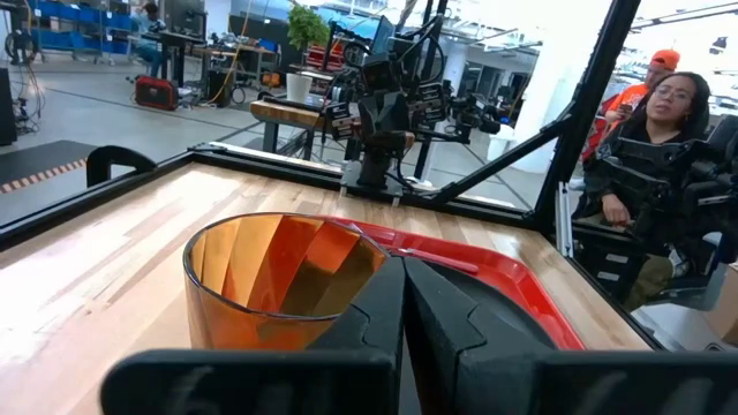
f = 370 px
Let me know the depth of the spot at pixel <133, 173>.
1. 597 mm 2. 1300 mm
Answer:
1.
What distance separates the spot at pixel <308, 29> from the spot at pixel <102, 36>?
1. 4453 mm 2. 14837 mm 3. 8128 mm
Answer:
1.
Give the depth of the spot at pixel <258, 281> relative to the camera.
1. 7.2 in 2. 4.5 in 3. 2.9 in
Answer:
1.
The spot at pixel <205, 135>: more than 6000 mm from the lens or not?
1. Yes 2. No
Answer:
2.
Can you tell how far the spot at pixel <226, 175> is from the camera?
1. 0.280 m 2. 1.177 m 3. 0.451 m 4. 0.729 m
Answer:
4.
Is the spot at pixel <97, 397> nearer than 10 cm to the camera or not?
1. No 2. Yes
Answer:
1.
